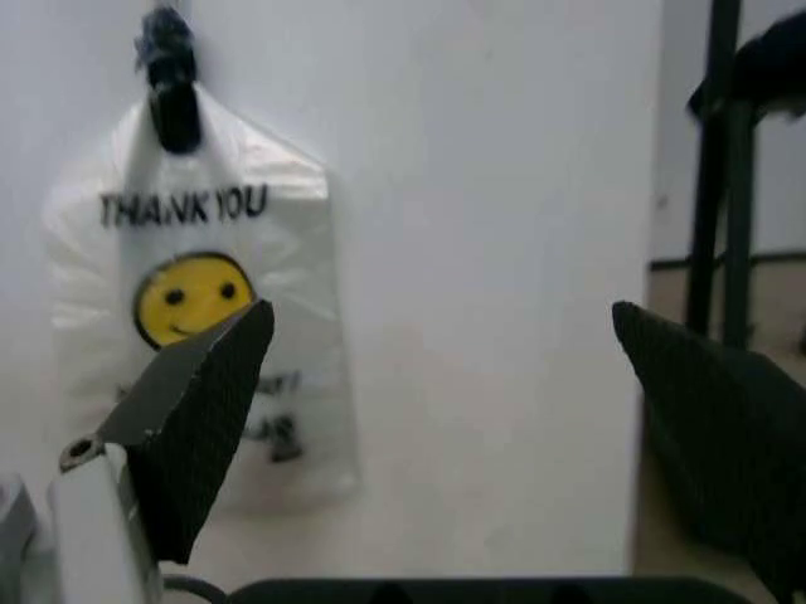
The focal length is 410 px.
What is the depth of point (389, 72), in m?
0.433
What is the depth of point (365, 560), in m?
0.520
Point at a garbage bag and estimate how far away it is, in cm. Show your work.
Pixel: (202, 291)
Endpoints: (52, 315), (335, 284)
Size in the image = √((335 - 52)² + (315 - 284)²) = 285 px
True size ≈ 29.9 cm
Distance = focal length · true size / size in the image = 410 · 29.9 / 285 = 43.0 cm
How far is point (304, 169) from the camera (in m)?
0.428
